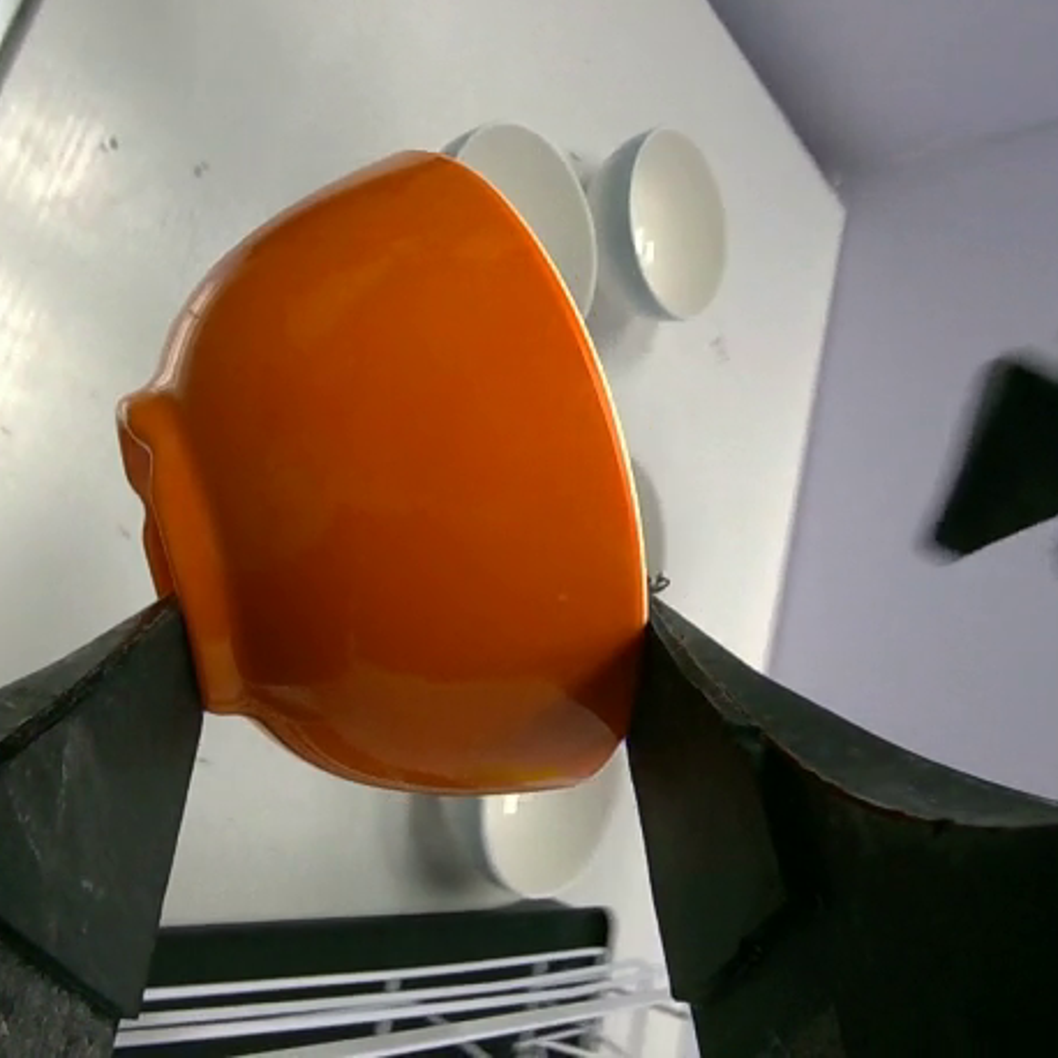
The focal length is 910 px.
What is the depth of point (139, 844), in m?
0.113
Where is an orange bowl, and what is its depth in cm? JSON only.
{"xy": [373, 444], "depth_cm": 11.9}
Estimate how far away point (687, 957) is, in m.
0.103
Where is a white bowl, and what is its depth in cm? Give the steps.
Pixel: (532, 174)
Edges: (483, 128), (598, 264)
Size in the image = sqrt((598 - 483)^2 + (264 - 128)^2) = 178 px
Actual size: about 9.8 cm
Distance = focal length * actual size / size in the image = 910 * 9.8 / 178 = 50.1 cm
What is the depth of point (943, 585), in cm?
71.3
